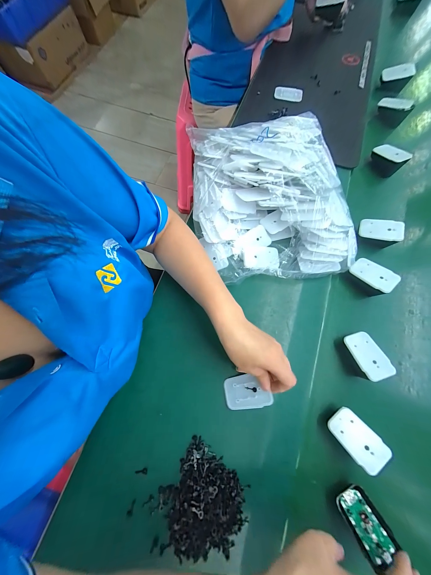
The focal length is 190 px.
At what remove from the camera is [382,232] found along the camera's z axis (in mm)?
366

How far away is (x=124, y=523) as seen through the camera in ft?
0.834

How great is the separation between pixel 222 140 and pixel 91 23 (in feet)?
7.435

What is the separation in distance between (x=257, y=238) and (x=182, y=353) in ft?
0.815

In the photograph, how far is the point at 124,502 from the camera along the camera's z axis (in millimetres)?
261

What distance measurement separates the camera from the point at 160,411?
0.963 feet

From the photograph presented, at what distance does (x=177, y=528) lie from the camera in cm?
25.0

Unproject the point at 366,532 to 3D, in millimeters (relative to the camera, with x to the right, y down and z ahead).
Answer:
(189, 306, 243)

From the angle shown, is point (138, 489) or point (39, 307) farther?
point (138, 489)

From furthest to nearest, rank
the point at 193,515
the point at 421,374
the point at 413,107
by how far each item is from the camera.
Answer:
the point at 413,107 → the point at 421,374 → the point at 193,515

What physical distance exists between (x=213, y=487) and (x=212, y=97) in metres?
0.976

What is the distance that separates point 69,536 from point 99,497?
0.044m

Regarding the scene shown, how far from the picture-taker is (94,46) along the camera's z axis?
158.3 cm

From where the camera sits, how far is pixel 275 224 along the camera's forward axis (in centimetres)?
36.7

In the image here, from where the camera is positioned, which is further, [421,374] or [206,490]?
[421,374]

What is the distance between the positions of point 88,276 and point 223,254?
22.9 centimetres

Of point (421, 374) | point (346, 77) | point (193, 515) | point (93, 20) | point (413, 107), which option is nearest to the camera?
point (193, 515)

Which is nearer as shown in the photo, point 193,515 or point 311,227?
point 193,515

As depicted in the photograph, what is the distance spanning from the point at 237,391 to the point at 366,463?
0.183 metres

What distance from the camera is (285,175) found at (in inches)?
13.14

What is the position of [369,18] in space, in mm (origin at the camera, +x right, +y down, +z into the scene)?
(482, -841, 609)

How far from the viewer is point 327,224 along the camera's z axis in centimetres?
32.6

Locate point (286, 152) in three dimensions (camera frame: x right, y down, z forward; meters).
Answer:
(0.122, -0.233, 0.337)
